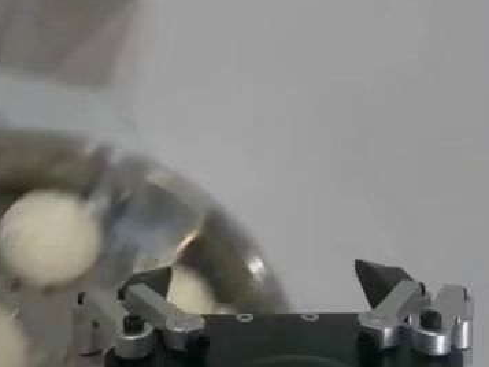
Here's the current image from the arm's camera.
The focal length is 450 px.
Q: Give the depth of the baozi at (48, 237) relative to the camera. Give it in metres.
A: Around 0.339 m.
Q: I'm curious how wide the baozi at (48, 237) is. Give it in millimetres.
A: I'd put it at 74 mm.
